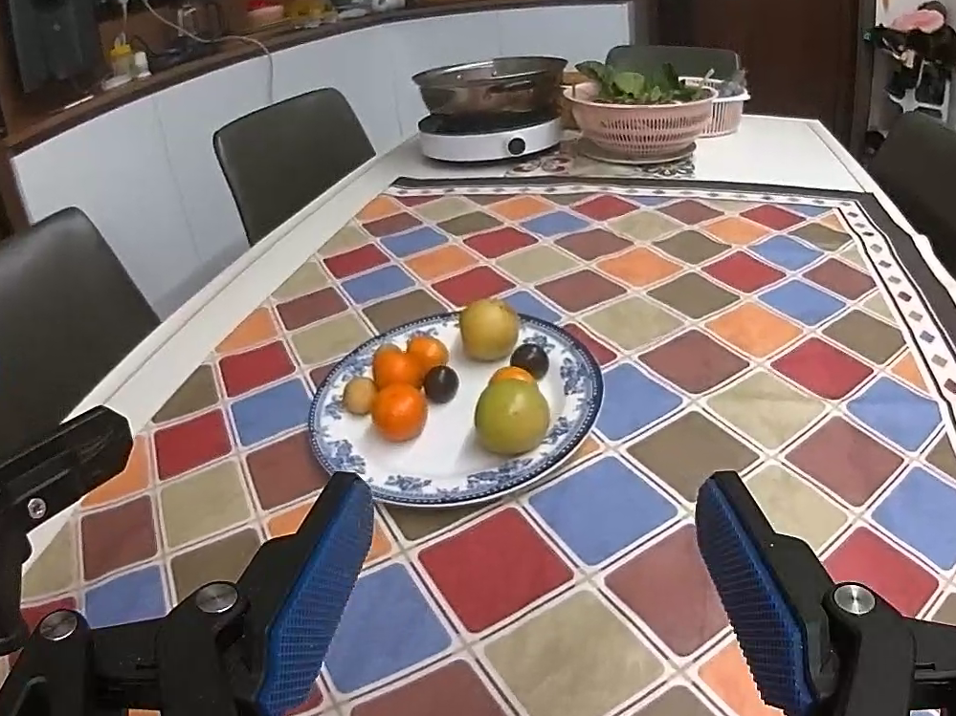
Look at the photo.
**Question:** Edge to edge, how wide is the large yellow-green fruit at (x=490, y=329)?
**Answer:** Roughly 0.05 m.

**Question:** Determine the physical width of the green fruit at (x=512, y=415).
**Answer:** Roughly 0.05 m.

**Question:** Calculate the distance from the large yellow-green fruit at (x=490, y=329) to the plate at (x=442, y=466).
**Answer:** Roughly 0.12 m.

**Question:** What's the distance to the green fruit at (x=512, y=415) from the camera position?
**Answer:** Roughly 0.36 m.

